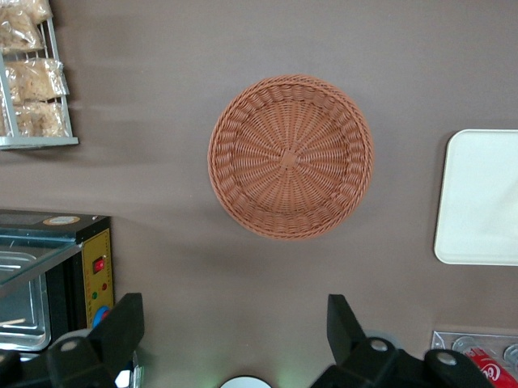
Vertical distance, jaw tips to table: 0.468 m
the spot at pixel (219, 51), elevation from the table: 0.000 m
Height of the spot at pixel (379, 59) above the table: 0.000 m
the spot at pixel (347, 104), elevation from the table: 0.060 m
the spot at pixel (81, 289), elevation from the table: 0.111 m
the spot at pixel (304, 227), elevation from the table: 0.042 m
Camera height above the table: 0.617 m
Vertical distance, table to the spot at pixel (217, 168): 0.048 m
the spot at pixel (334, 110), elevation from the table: 0.033 m
